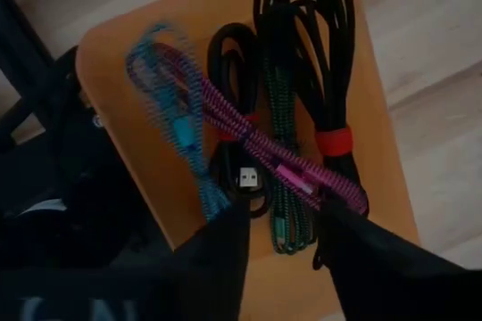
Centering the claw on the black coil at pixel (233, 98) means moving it 3 centimeters to the left and 3 centimeters up.
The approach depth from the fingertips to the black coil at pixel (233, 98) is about 7 centimeters.
